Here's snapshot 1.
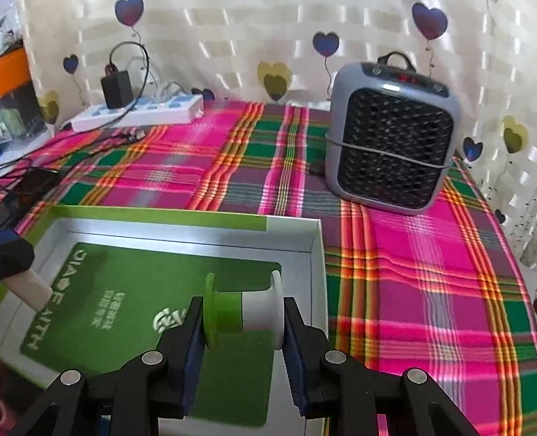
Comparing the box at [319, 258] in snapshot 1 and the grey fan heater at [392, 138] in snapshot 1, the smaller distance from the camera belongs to the box.
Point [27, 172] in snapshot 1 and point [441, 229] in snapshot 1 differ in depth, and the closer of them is point [441, 229] in snapshot 1.
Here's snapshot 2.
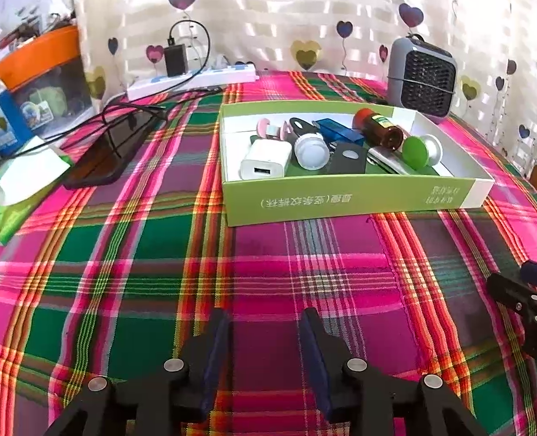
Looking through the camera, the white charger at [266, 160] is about 18.4 cm away.
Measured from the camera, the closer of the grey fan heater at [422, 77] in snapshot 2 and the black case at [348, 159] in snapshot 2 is the black case.
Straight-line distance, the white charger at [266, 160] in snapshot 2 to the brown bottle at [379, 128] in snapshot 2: 12.8 cm.
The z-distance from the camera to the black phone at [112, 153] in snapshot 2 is 23.9 cm.
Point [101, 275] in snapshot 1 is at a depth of 18.4 cm.
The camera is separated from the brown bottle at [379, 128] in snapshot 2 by 22.9 cm.
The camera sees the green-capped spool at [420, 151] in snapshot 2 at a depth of 20.9 cm.
